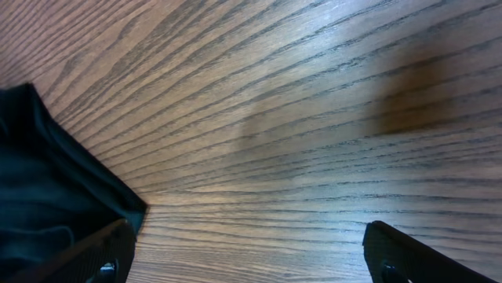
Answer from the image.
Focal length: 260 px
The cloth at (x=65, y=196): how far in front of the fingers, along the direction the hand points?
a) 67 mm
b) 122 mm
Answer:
b)
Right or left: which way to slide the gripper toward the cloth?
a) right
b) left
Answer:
b)
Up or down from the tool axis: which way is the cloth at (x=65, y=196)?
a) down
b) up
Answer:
a)
